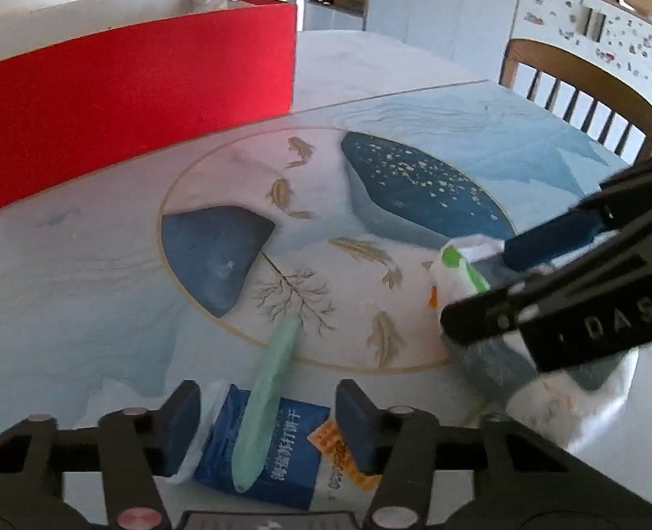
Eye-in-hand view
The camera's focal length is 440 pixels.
Note to self: check how much farther point [381, 374] is from the camera than point [309, 456]. Report lengths in meters.
Answer: Approx. 0.050 m.
Does point [400, 17] lie farther from the camera than point [570, 57]? Reply YES or NO.
Answer: YES.
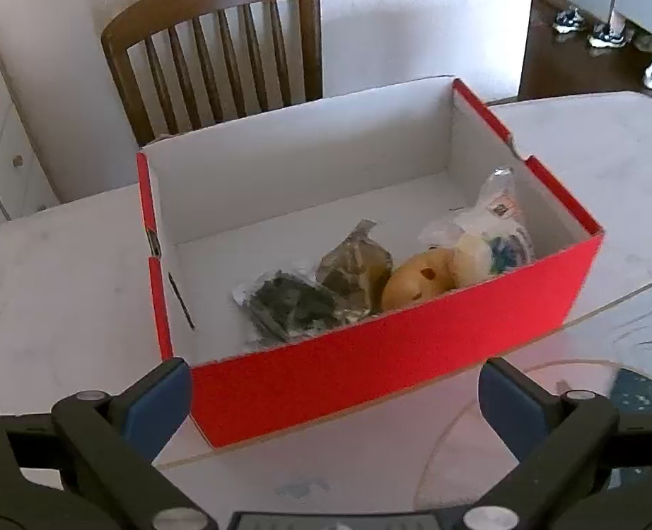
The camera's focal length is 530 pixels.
Does point [439, 388] lie farther from the camera than point [132, 288]? Reply YES or NO.
Answer: NO.
